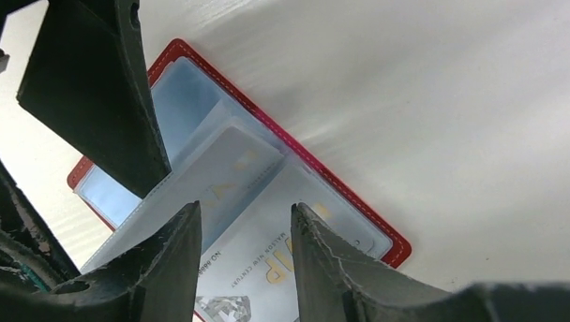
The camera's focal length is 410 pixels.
Prompt: For this image, determine the depth of the spot at [352, 188].
Response: 201 mm

Prompt: For this image, determine the depth of the spot at [332, 291].
Response: 74 mm

Prompt: For this image, determine the depth of the spot at [368, 23].
Response: 196 mm

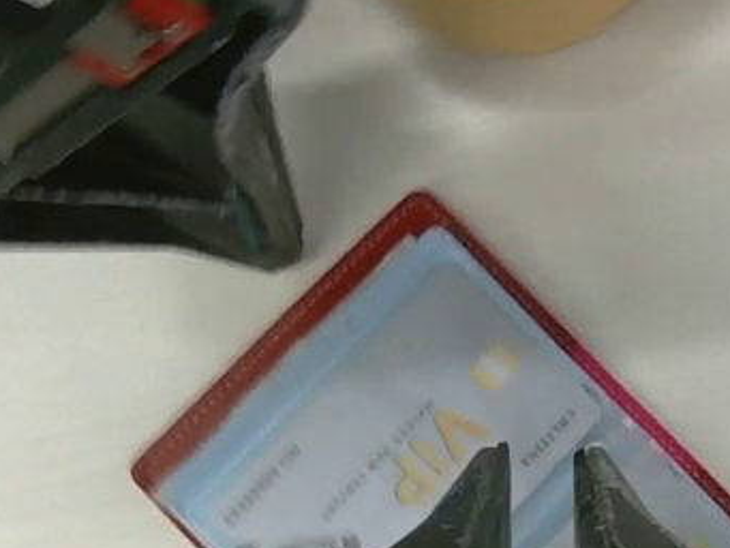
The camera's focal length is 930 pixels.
Prompt: For this image, determine the depth of the spot at [694, 200].
Response: 229 mm

Prompt: For this image, determine the depth of the spot at [193, 454].
Response: 243 mm

Prompt: For this image, determine the depth of the spot at [343, 234].
Response: 246 mm

